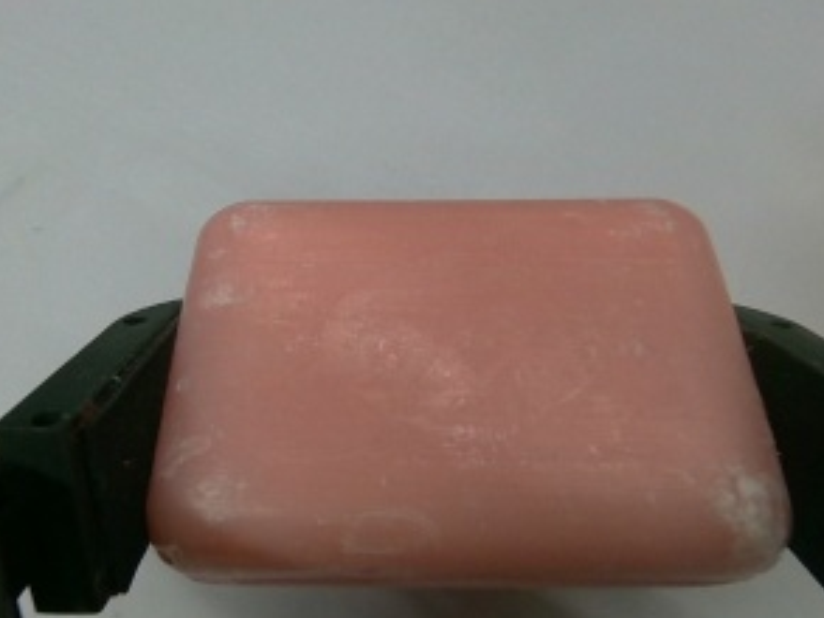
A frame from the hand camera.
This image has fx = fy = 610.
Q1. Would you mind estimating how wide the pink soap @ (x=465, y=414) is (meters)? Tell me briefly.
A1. A grasp on the pink soap @ (x=465, y=414) requires a jaw opening of about 0.047 meters.

